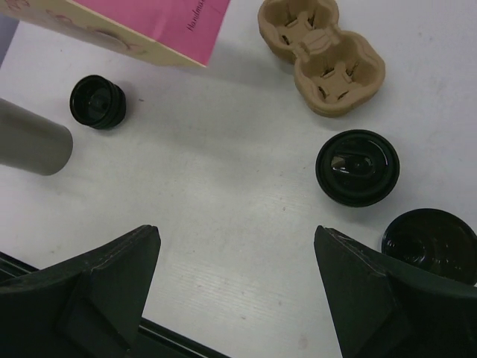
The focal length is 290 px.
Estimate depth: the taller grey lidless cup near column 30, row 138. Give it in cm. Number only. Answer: 47.7
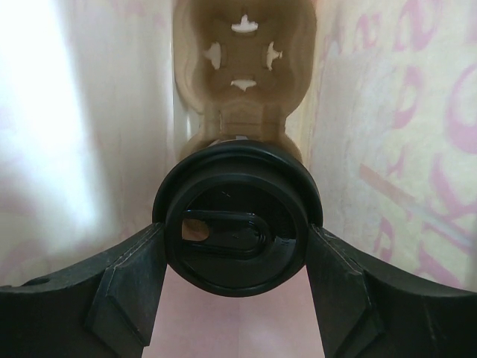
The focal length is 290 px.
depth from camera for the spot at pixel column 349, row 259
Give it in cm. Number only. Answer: 9.1
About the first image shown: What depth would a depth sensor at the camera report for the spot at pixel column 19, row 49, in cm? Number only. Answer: 65.1
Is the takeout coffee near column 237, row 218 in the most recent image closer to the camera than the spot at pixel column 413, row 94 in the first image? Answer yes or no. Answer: Yes
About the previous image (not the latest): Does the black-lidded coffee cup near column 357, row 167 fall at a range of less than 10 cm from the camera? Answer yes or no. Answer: No
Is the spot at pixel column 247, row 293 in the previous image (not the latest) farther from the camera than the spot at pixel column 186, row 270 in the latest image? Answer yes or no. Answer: Yes
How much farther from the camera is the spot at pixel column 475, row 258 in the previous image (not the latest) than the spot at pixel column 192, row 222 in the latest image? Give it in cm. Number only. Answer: 13.3
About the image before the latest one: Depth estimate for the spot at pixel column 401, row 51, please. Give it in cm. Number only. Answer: 43.2
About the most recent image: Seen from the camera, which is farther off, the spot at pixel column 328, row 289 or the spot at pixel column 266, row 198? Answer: spot at pixel column 266, row 198
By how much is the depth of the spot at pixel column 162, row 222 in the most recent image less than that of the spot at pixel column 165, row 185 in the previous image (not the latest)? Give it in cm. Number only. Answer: 34.3
